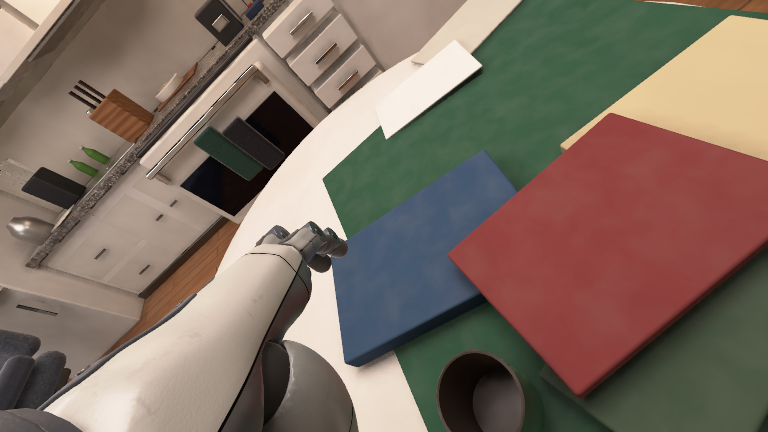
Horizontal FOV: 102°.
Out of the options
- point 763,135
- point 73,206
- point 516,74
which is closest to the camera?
point 763,135

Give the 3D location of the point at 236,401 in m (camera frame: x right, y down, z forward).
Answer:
(-0.033, 0.041, 0.070)

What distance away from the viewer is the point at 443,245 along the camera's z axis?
471 mm

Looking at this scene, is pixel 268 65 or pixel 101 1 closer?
pixel 268 65

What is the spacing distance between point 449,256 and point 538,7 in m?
0.623

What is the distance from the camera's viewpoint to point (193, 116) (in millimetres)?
2193

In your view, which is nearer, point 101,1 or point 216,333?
point 216,333

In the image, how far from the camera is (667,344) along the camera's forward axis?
28.8 cm

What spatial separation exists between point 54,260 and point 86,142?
1.045 m

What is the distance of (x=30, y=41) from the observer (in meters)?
1.872

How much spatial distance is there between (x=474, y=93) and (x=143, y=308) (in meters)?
3.716

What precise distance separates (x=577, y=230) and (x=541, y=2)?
601 mm

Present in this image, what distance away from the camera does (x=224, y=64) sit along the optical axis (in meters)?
2.097

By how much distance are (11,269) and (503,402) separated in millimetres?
3697

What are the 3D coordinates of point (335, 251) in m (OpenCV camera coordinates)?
(-0.033, 0.024, 0.213)

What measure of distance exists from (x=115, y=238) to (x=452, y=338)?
332.7 cm

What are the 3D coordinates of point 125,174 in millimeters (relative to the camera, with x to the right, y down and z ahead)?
(-2010, -323, 2458)

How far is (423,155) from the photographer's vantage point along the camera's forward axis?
0.654 metres

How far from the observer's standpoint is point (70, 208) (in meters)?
2.586

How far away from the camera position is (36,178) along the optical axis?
2481 mm

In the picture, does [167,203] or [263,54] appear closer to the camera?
[263,54]

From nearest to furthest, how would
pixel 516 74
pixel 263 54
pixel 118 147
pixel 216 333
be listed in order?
pixel 216 333
pixel 516 74
pixel 263 54
pixel 118 147

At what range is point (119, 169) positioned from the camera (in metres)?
2.368
